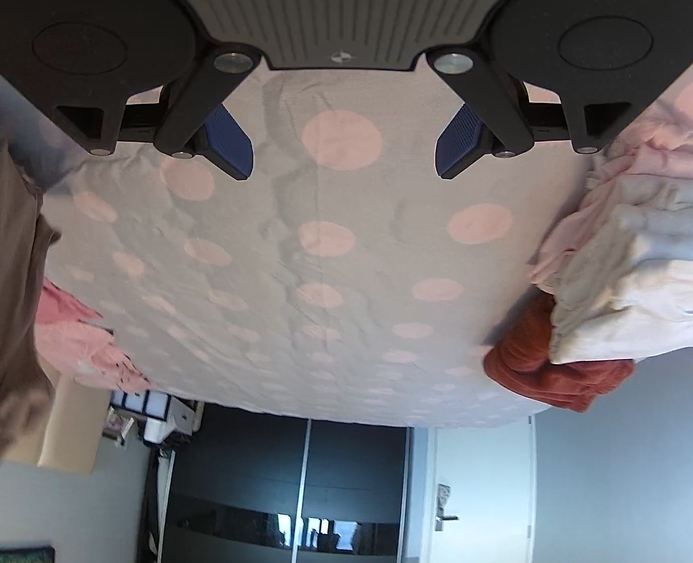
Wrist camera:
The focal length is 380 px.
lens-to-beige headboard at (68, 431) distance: 115.2cm.
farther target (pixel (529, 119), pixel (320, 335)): Pixel (320, 335).
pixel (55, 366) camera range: 104.6cm.
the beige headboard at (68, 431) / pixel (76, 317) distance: 83.0cm.
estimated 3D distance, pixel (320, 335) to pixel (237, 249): 28.6cm.
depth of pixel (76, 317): 75.8cm.
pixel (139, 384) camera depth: 128.1cm.
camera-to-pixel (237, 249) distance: 48.2cm.
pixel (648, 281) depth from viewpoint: 21.0cm.
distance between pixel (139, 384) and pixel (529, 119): 154.9cm.
